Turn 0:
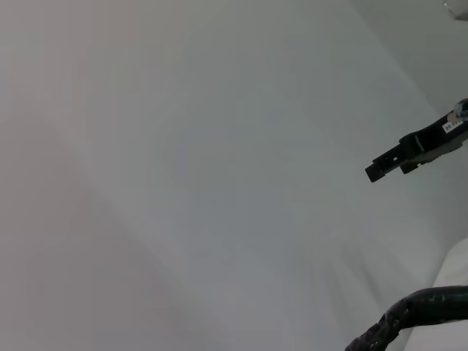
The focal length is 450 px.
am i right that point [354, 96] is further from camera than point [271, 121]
Yes.
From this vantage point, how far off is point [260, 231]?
51.0 centimetres.
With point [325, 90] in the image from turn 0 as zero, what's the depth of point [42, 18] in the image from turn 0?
-23.7 centimetres.
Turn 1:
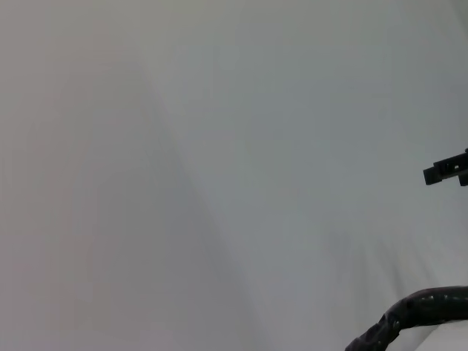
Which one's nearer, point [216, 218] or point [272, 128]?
Point [216, 218].
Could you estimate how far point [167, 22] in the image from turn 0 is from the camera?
60.6 centimetres.
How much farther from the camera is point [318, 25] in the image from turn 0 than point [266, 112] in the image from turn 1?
27.9 centimetres.
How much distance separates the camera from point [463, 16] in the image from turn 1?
92.5 centimetres.
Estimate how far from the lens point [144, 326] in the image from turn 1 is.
37.3 centimetres.
